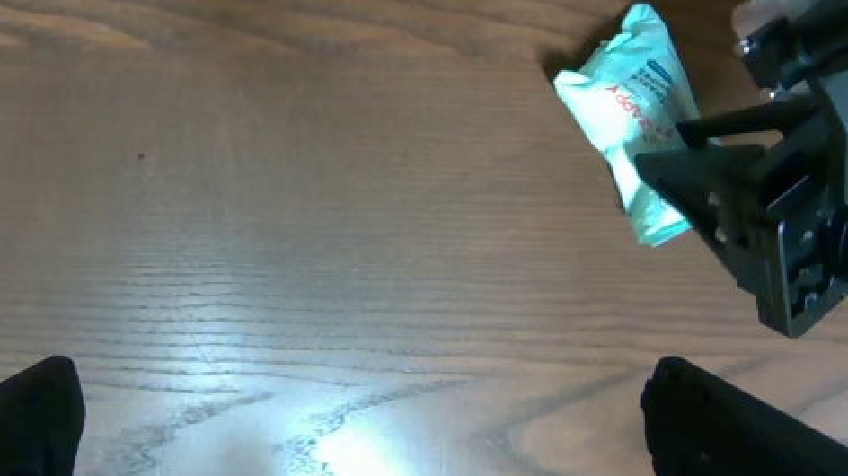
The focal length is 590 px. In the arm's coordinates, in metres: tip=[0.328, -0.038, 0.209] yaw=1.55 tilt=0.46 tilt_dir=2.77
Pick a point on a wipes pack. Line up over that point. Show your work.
Wipes pack: pixel (633, 114)
Where the gripper would land: (286, 238)
Error right in the image ≈ 0.181 m
Error up in the image ≈ 0.069 m
Image right, in the arm's axes = (cos(yaw), sin(yaw)) = (cos(1.55), sin(1.55)) = (0.021, 1.000)
Image up, in the arm's axes = (-sin(yaw), cos(yaw)) = (-1.000, 0.021)
Move = error right × image right + error up × image up = 0.181 × (0.021, 1.000) + 0.069 × (-1.000, 0.021) = (-0.065, 0.182) m
New position = tip + move = (0.328, -0.038) + (-0.065, 0.182) = (0.263, 0.144) m
Length of the move = √((-0.065)² + 0.182²) = 0.193 m
Already lined up (within 0.02 m)? 0.193 ≥ 0.02, so no
